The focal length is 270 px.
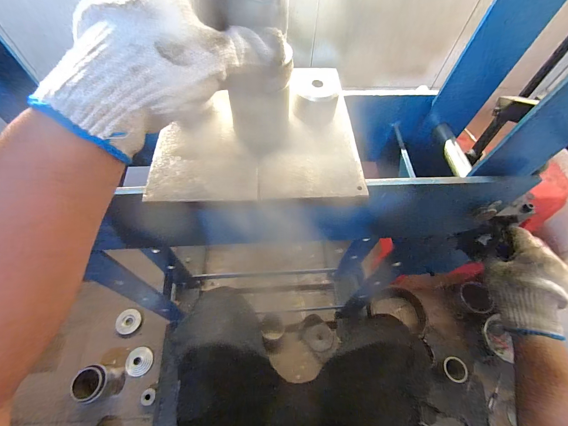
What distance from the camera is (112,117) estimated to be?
14.0cm

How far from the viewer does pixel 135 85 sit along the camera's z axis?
0.457ft

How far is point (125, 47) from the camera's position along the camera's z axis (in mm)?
134

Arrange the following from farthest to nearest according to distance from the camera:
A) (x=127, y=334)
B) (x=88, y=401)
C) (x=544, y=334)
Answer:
(x=127, y=334), (x=88, y=401), (x=544, y=334)

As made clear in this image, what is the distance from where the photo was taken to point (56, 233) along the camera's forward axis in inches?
6.24

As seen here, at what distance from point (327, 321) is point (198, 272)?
446 mm

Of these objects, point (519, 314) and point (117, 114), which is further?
point (519, 314)

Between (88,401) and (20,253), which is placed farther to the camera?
(88,401)

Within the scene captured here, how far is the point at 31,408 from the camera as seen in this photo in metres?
0.74

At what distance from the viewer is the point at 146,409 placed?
0.73 m

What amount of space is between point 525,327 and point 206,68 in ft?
1.51

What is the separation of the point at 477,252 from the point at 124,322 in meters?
0.98

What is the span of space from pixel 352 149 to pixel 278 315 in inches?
28.51

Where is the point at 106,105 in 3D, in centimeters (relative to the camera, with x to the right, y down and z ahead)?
(-8.9, -5.4, 13.5)

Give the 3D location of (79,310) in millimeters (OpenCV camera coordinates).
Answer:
(-640, 307, 845)

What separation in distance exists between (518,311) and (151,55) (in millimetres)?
478

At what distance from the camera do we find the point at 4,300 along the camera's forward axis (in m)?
0.15

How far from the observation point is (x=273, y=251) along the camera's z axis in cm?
101.0

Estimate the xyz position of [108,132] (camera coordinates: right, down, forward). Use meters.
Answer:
(-0.093, -0.042, 0.143)

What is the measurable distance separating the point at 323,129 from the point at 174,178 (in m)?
0.16

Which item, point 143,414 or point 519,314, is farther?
point 143,414

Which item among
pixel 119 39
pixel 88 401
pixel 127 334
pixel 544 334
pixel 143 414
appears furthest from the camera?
pixel 127 334

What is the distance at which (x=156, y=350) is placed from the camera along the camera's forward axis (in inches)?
31.79
